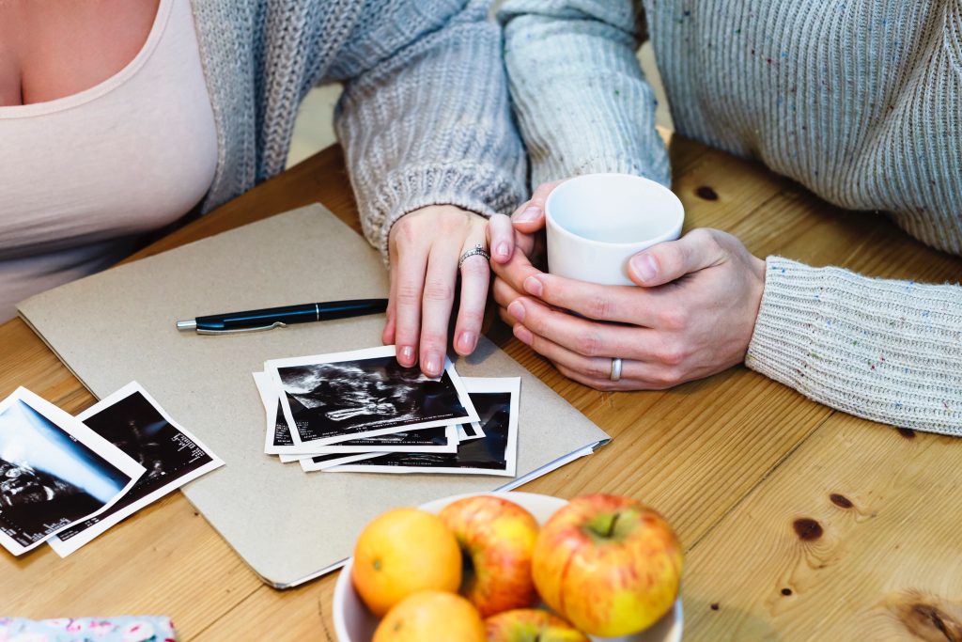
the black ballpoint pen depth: 0.86 meters.
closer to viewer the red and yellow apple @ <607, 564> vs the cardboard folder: The red and yellow apple.
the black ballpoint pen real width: 0.01 meters.
